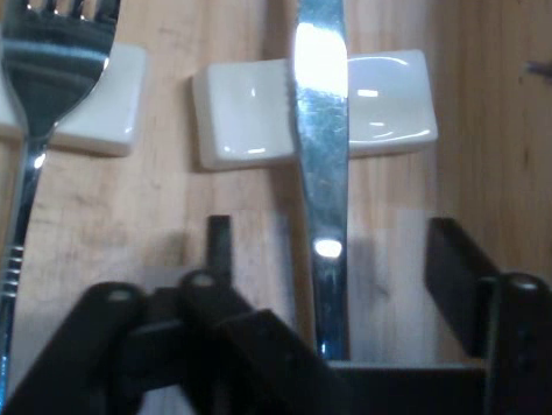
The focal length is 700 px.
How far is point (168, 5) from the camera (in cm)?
23.4
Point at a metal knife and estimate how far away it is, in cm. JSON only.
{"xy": [319, 56], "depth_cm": 22.3}
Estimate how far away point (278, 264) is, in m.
0.222
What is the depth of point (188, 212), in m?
0.221
